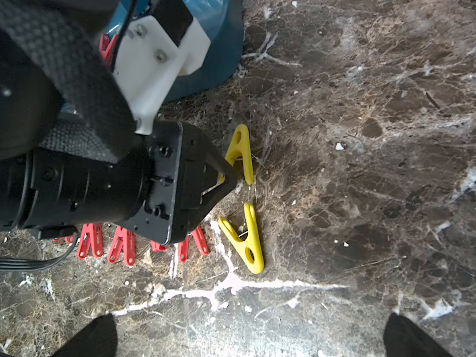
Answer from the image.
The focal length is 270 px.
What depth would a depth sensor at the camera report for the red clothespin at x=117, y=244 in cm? 30.6
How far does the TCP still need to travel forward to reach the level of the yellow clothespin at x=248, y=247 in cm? 12.6
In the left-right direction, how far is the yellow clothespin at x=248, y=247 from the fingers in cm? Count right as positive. -0.1
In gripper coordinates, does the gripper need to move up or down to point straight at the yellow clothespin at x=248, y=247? down
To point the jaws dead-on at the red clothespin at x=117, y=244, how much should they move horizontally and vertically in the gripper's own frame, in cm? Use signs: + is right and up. -15.0, -11.7
